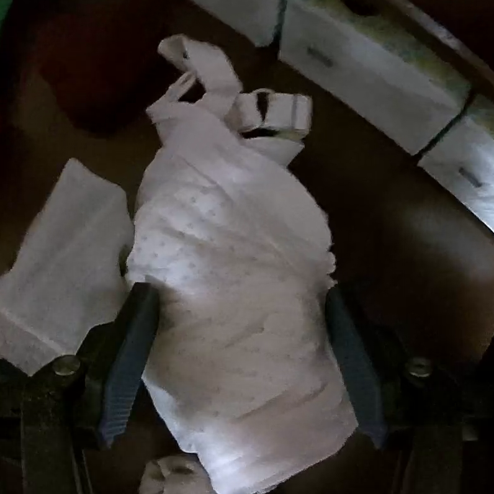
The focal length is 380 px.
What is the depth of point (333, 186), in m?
0.185
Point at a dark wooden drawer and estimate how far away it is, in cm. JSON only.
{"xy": [421, 262], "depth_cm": 17.5}
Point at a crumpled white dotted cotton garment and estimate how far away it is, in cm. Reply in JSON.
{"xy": [235, 262], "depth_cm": 10.3}
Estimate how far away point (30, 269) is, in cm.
10.6
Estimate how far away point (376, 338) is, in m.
0.084
